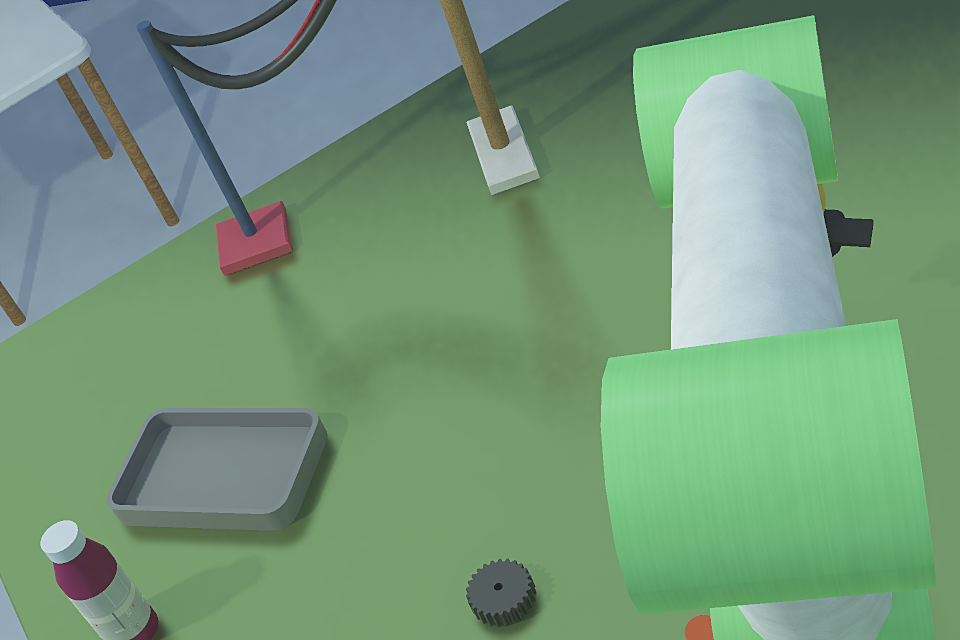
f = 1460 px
Estimate the distance from the camera to the tray near 219,468. Tell me briefly. Answer: Somewhere near 1269 mm.
When you look at this picture and think about how far things are from the camera, which would you say is nearer, the spot at 181,518 or the spot at 144,2? Tell me briefly. Answer: That would be the spot at 181,518.
Distance of the gear near 501,592 from camera < 2500 mm? True or false? Answer: True
Give me the range from the camera to the spot at 706,329. Tell me briefly. Answer: The depth is 609 mm.
Taking depth into account, what's the distance between the bottle near 98,585 and the spot at 706,329? Tell me briefly. Answer: About 653 mm apart.
The spot at 672,315 or the bottle near 98,585: which one is nearer the camera? Tell me briefly. Answer: The spot at 672,315, by the look of it.
which is nearer, the spot at 127,627 or the spot at 920,541
Tell me briefly. Answer: The spot at 920,541 is closer.
